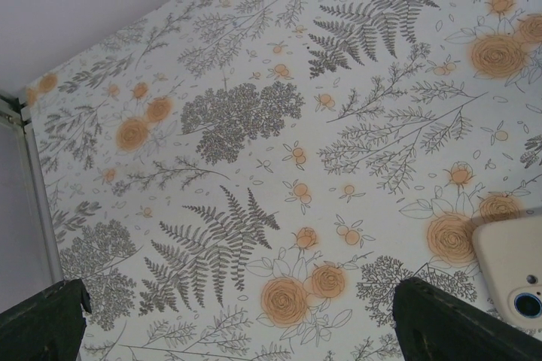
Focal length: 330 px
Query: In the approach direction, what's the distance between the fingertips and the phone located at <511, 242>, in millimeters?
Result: roughly 136 millimeters
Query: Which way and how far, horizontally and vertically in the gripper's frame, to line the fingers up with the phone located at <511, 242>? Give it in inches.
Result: 8.3 inches to the right / 3.0 inches down
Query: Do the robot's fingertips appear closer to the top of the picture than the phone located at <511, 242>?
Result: no
